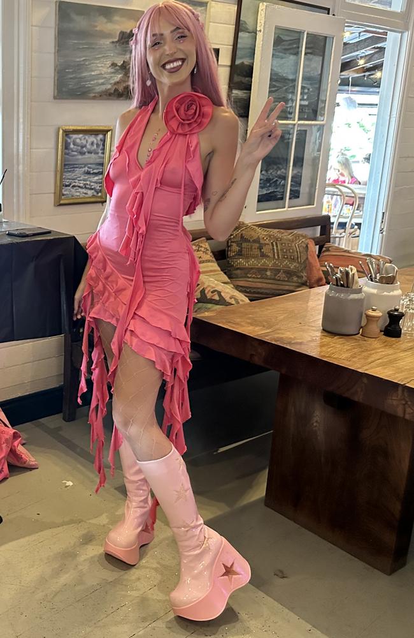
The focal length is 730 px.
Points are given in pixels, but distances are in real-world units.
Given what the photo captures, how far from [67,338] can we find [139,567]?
1.46 meters

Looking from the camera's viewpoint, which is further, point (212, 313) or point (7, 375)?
point (7, 375)

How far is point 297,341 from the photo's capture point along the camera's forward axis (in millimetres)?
2660

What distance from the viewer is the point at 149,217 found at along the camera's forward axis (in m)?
2.36

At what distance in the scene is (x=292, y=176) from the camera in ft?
16.5

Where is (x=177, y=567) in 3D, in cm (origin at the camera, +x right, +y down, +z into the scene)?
(-11, 90, 265)

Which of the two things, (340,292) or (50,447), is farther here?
(50,447)

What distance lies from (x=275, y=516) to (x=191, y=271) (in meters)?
1.19

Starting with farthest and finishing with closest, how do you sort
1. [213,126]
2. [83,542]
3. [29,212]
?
[29,212], [83,542], [213,126]

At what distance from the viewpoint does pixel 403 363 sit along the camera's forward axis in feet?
8.23

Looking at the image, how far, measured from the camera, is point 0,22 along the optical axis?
3273mm

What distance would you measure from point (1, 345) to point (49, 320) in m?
0.76

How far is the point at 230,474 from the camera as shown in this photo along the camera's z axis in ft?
11.2

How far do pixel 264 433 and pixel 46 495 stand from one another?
4.19 ft

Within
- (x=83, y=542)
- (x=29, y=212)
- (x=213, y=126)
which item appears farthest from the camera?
(x=29, y=212)

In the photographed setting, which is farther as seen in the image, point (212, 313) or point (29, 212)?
point (29, 212)

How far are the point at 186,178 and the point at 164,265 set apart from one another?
0.96 feet

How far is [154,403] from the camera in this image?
2445mm

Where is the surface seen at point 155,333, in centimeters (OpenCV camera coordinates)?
(-17, 5, 239)

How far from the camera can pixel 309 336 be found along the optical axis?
9.00 feet

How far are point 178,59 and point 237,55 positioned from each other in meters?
2.18

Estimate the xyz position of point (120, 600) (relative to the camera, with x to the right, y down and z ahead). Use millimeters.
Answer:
(-290, 944, 2449)

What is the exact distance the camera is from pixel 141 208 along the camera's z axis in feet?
7.66
